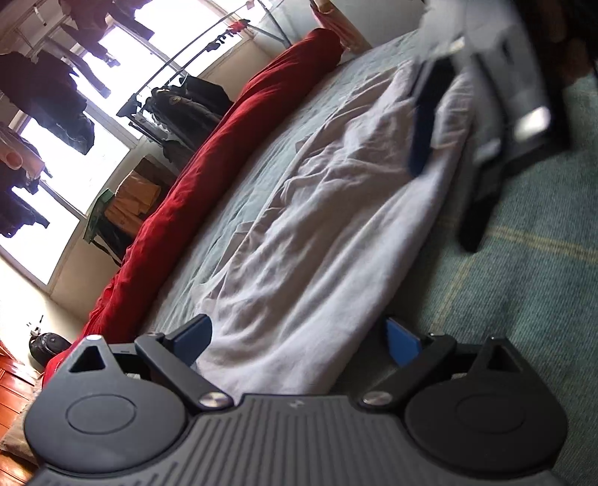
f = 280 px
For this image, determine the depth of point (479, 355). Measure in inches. 3.0 in
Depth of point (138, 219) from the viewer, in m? 1.679 m
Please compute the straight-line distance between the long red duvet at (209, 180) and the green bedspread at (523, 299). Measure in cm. 66.8 cm
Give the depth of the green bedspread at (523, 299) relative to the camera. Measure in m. 0.090 m
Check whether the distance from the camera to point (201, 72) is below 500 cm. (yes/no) yes
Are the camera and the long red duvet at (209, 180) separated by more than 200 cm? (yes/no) no
